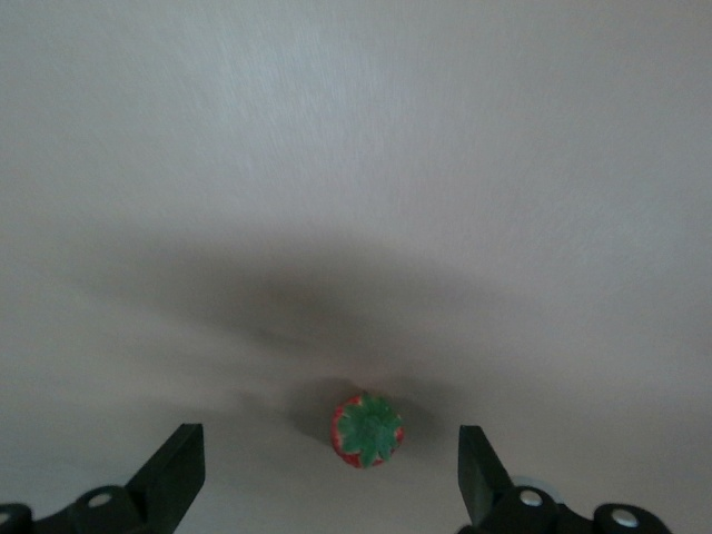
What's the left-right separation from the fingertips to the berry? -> It comes to 14 millimeters right.
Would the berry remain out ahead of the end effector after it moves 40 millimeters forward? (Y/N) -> N.
